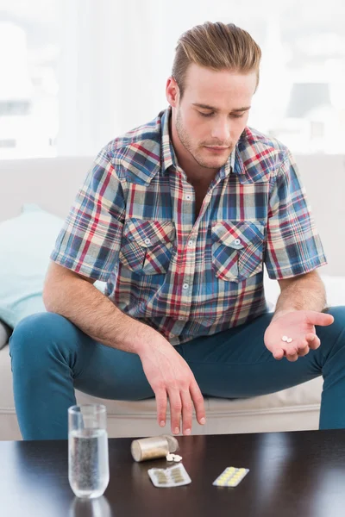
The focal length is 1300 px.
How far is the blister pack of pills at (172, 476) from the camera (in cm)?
221.9
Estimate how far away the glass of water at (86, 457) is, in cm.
213.6
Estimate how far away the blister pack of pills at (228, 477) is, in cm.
221.0
